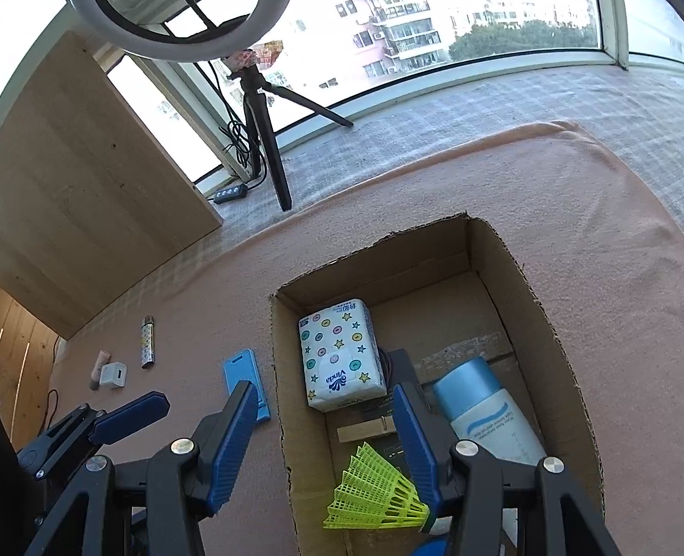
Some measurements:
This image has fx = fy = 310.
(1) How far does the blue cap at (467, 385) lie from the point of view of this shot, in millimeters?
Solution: Around 177 millimeters.
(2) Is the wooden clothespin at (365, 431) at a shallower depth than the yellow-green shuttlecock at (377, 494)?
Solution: No
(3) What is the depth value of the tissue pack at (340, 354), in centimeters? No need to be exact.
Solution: That's 21 centimeters.
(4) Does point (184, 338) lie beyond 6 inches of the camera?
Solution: Yes
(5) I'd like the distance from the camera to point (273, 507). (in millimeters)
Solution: The depth is 199 millimeters.
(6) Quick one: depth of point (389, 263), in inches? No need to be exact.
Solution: The camera is 9 inches from point (389, 263).
